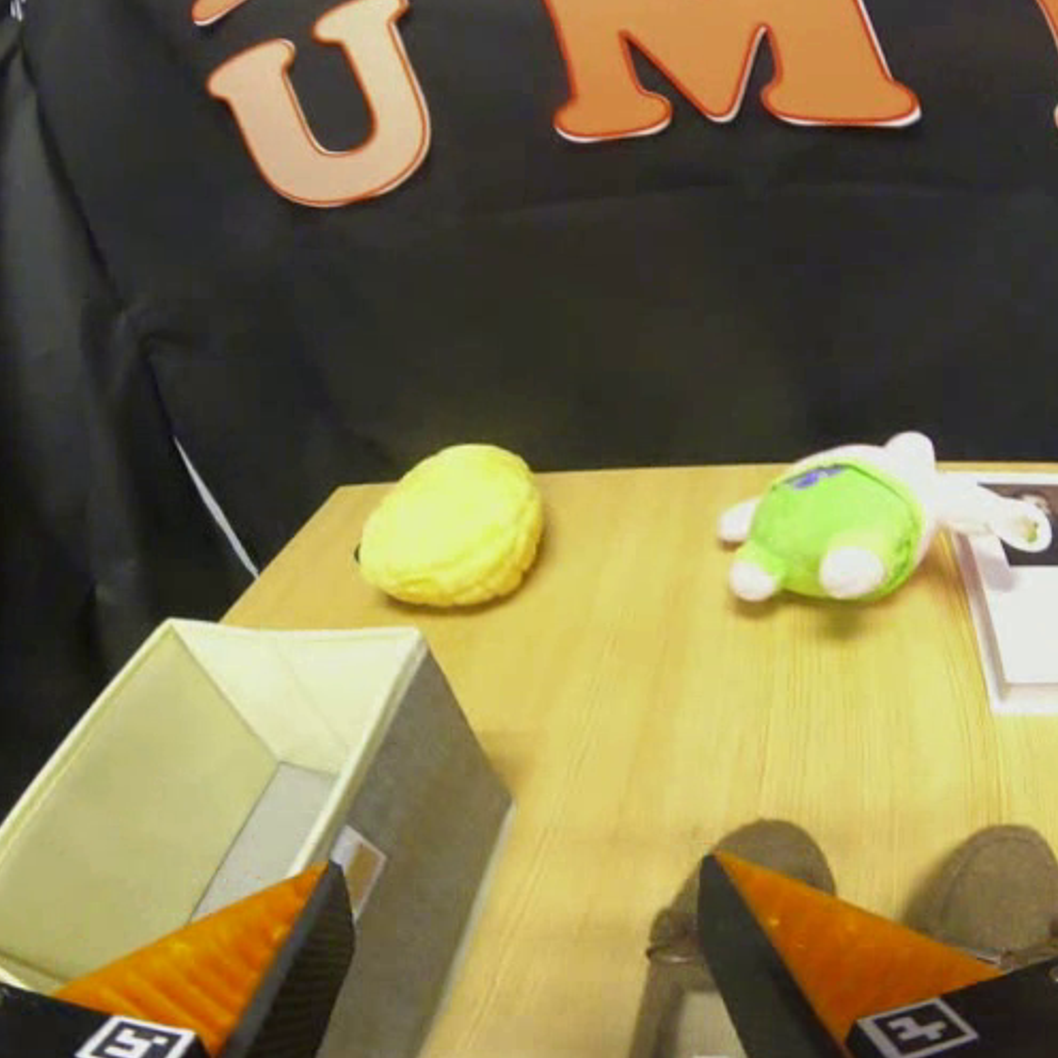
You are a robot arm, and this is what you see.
Q1. Would a 19 cm slot accommodate the yellow round plush near (453,525) widthwise?
A) Yes
B) No
A1. A) Yes

Q2. Which is nearer to the camera, would you say: the open grey fabric storage box near (244,811) or the yellow round plush near (453,525)?
A) the yellow round plush
B) the open grey fabric storage box
A2. B) the open grey fabric storage box

Q3. I want to know how far the yellow round plush near (453,525) is from the open grey fabric storage box near (244,811).
A) 29.7 cm
B) 42.9 cm
A3. A) 29.7 cm

